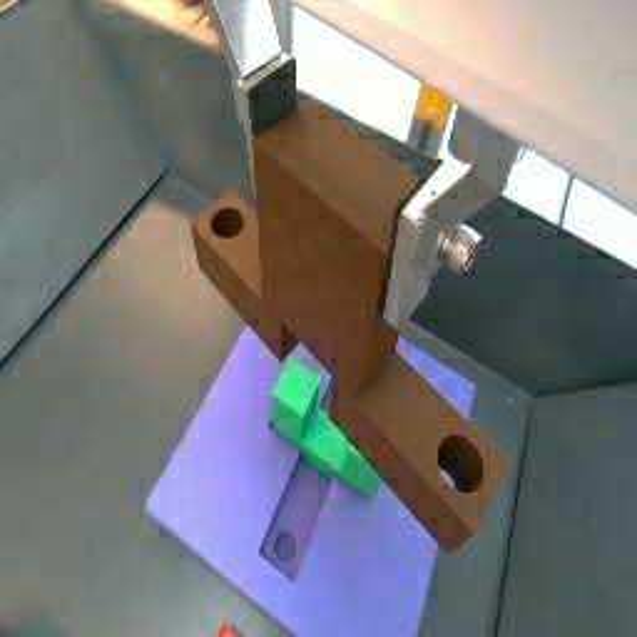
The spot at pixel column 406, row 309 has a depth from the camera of 12.8cm.
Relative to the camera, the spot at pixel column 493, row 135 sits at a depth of 9.0cm.
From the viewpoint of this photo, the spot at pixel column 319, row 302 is 15.6cm away.
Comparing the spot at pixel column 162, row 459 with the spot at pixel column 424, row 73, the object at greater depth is the spot at pixel column 162, row 459.
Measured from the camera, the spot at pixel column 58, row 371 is 42.1cm away.
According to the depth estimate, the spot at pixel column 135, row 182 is 52.3cm from the camera.
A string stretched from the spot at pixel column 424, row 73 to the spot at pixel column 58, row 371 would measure 46.5cm.
